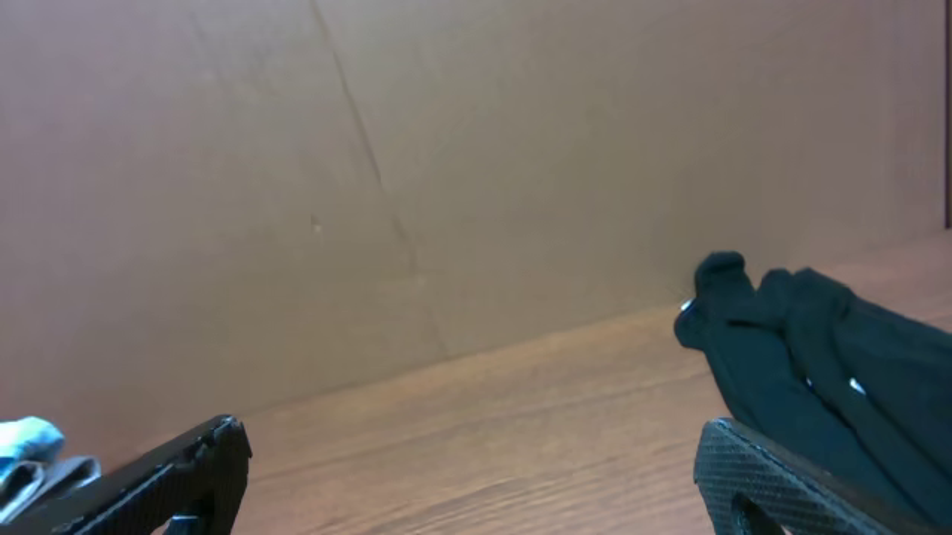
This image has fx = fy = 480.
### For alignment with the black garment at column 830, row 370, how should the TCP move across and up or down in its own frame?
0.294 m right; 0.171 m down

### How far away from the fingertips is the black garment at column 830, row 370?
0.423 m

